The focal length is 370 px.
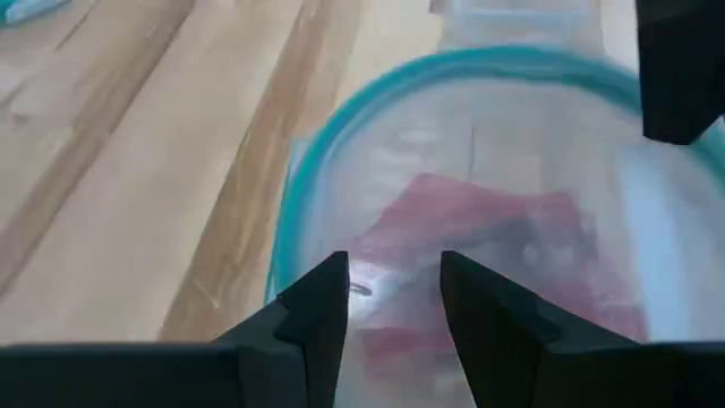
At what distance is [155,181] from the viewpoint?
0.187m

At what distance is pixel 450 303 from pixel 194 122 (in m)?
0.177

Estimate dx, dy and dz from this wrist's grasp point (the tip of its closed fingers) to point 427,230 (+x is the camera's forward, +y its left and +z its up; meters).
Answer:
(0.083, -0.022, 0.007)

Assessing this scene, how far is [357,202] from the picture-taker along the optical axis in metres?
0.197

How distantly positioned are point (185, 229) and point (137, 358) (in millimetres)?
158

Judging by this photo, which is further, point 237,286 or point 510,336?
point 237,286

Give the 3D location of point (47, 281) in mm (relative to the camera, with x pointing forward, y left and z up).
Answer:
(158, 138, -32)

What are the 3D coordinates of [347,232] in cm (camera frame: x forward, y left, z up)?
(18.8, 0.9, -1.3)

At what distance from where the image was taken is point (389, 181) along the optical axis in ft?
0.671

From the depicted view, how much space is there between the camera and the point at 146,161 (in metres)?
0.191

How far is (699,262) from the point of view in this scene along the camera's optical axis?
0.670 ft

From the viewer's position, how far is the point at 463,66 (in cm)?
24.2

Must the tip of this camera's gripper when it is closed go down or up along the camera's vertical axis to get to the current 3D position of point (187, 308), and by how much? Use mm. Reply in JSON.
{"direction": "down", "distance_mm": 26}

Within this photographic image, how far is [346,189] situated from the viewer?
0.654 ft

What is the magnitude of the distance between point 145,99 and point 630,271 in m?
0.287

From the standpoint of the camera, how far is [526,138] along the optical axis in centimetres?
22.6

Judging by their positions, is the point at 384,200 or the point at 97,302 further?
the point at 384,200

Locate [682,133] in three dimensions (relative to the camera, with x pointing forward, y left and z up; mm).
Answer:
(114, -100, 23)

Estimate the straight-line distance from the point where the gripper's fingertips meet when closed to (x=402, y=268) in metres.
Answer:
0.074

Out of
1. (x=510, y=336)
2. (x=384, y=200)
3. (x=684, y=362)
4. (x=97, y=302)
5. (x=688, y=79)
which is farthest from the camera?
(x=384, y=200)

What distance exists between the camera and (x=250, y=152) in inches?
7.97

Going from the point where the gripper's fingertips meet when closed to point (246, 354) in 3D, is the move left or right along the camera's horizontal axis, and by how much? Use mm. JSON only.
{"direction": "left", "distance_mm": 22}

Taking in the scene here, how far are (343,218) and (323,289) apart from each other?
0.374ft

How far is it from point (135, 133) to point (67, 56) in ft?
0.237

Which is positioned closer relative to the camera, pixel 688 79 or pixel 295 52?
pixel 688 79

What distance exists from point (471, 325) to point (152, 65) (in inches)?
9.20

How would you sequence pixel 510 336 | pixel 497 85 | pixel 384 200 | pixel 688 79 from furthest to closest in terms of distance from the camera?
1. pixel 497 85
2. pixel 384 200
3. pixel 688 79
4. pixel 510 336
